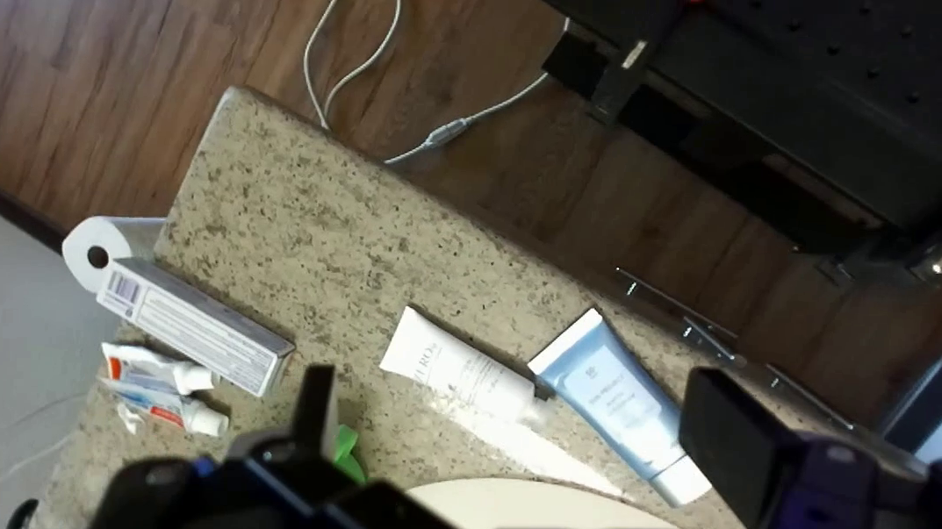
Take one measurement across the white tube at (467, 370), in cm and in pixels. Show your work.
True size ≈ 10.4 cm
Edge pixels: (392, 336), (542, 404)
Size in the image = √((542 - 392)² + (404 - 336)²) = 165 px
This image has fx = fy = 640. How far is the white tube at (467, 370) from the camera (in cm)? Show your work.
Distance from the camera = focal length × true size / size in the image = 640 × 10.4 / 165 = 40.3 cm
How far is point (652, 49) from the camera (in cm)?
38.2
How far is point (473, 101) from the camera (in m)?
1.124
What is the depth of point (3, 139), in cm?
146.3
